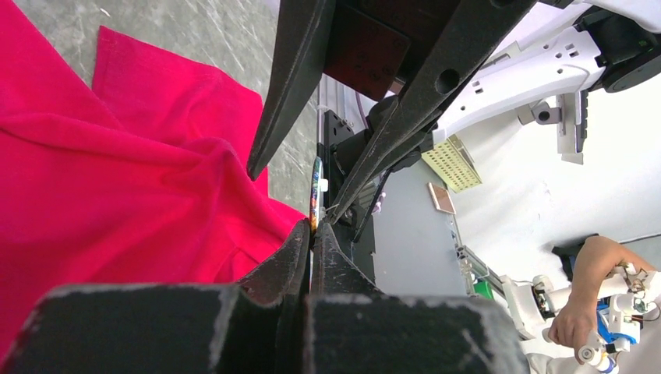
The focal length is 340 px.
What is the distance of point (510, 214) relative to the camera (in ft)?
5.410

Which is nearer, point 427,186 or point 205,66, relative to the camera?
point 205,66

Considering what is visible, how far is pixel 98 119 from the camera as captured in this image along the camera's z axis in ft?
0.762

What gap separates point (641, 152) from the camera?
4.142ft

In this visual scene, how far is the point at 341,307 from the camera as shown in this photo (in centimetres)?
3.3

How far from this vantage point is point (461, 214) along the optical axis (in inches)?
63.60

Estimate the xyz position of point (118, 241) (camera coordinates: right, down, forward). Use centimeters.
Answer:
(-13.0, 3.2, 20.5)

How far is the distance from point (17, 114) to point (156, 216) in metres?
0.096

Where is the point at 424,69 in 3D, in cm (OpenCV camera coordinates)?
(3.6, -4.6, 12.9)

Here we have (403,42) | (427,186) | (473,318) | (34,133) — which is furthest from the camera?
(427,186)

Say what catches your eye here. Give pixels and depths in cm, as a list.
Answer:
- brooch [316,187]: 14.2 cm
- garment [117,202]: 20.5 cm

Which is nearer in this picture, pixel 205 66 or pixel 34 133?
pixel 34 133

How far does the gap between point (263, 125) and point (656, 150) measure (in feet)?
5.534

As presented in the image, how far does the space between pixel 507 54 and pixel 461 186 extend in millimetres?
421

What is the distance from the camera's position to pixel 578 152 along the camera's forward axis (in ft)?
2.072

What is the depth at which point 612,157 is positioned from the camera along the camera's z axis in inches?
50.54

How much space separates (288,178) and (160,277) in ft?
0.734

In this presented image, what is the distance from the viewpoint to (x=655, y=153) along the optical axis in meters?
1.277
